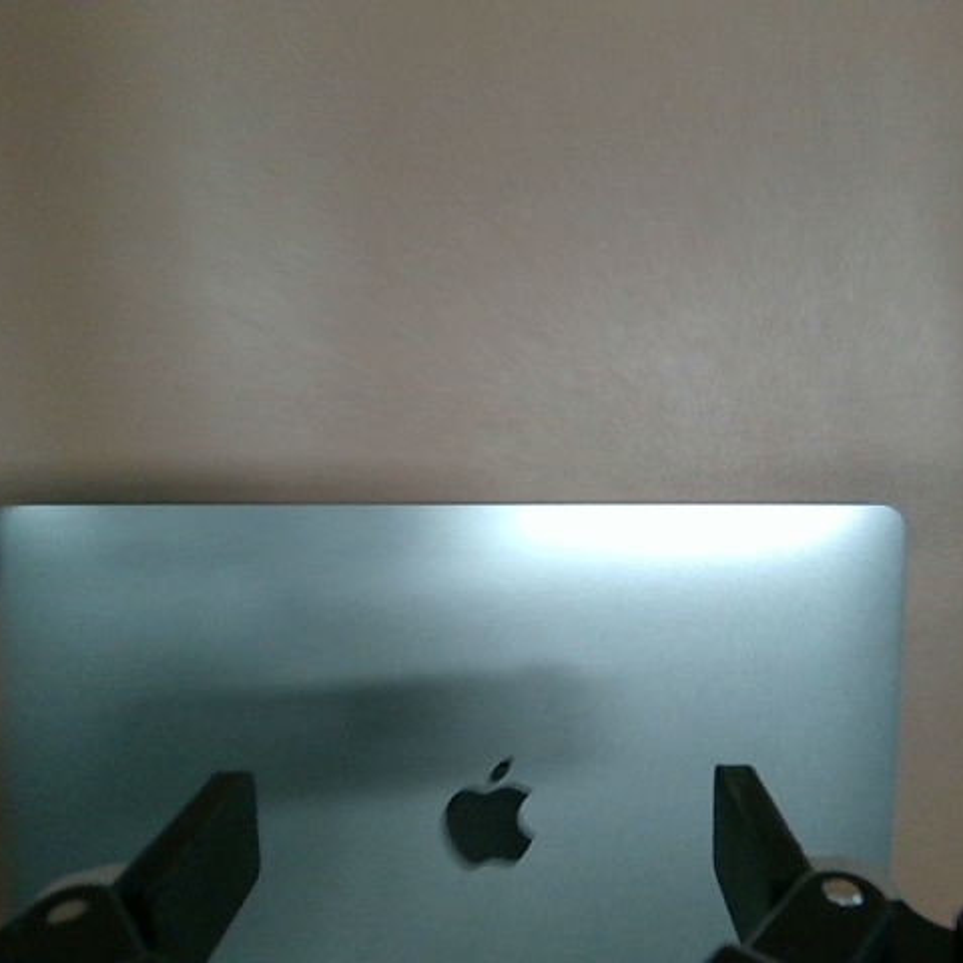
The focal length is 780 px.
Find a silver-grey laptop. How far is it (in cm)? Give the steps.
Pixel: (418, 671)
Edges: (7, 734), (895, 734)
Apparent size = 895 - 7 = 888 px
Physical size: about 30.9 cm
Depth = focal length * physical size / apparent size = 780 * 30.9 / 888 = 27.1 cm
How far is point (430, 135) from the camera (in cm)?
26.0
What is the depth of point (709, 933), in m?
0.29
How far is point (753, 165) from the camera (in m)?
0.28
